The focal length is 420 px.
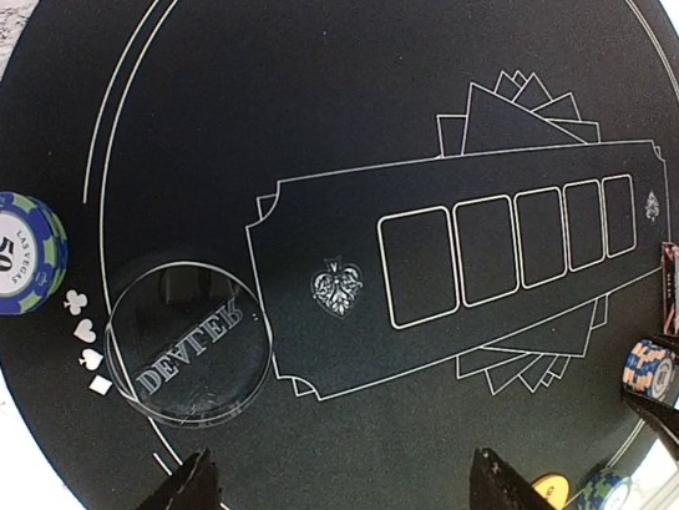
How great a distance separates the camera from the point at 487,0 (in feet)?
0.561

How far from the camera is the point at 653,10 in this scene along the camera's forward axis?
21.9 centimetres

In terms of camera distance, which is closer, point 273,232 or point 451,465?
point 273,232

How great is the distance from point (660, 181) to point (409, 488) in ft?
0.820

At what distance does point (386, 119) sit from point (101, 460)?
0.589 ft

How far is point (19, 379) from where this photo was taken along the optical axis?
12.4cm

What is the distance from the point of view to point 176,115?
13.6 centimetres

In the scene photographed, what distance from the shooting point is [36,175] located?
12.2 centimetres

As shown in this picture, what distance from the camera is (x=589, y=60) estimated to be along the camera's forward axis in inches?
7.71

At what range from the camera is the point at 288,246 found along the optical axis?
0.153 metres

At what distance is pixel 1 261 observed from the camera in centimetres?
10.5

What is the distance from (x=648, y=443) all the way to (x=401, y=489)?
0.786 feet

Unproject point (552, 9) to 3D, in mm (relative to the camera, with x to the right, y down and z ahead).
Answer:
(118, -136, 185)

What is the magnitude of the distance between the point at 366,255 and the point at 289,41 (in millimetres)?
88

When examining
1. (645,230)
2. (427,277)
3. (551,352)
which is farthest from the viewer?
(645,230)

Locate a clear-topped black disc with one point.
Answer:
(188, 342)

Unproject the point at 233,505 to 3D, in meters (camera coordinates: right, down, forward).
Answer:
(-0.046, 0.108, 0.155)

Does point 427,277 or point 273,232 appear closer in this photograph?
point 273,232
